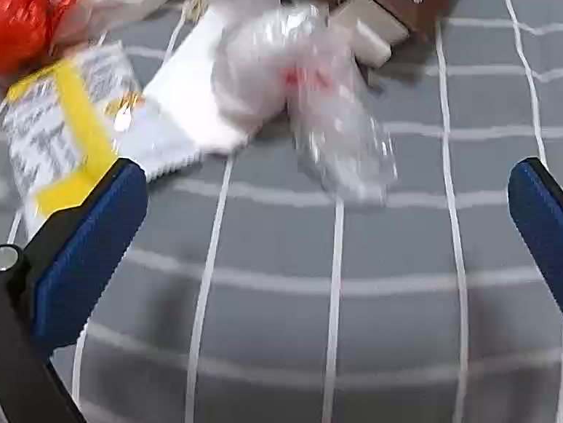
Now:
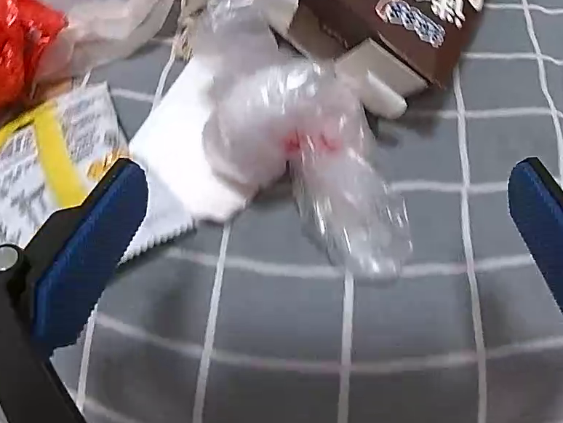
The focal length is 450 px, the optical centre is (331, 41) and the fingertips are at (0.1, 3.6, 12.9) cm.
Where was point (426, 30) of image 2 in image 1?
out of view
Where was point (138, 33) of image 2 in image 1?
[151, 0]
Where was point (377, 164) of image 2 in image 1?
[365, 104]
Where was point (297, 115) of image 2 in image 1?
[296, 52]
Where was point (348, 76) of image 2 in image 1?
[341, 27]
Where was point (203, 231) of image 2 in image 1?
[208, 164]
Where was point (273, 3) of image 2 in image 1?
out of view
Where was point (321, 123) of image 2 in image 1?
[317, 61]
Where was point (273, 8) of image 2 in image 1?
out of view
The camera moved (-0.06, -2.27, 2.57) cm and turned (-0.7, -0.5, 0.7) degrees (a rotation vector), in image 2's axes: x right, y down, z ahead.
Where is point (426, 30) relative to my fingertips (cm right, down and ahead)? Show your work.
Match in image 1: out of view, so can't triangulate
Depth ≈ 17.6 cm
Right of the camera = (x − centre x) × depth ÷ focal length = (426 − 331) × 17.6 ÷ 450 = 3.7 cm
Down from the camera = (y − centre y) × depth ÷ focal length = (30 − 41) × 17.6 ÷ 450 = -0.4 cm
Offset = (right, down, depth) − fingertips = (3.7, -0.4, 17.6) − (0.1, 3.6, 12.9) = (3.6, -4.0, 4.7) cm
Between the fingers? no
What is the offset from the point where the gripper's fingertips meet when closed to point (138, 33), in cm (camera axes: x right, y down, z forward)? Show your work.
Match in image 1: (151, 0)
Lens distortion: too large to triangulate
Depth ≈ 22.5 cm
Right of the camera ≈ -10.4 cm
Down from the camera ≈ -0.4 cm
Offset = (right, down, depth) − fingertips = (-10.4, -0.4, 22.5) − (0.1, 3.6, 12.9) = (-10.5, -4.0, 9.6) cm
Between the fingers? no
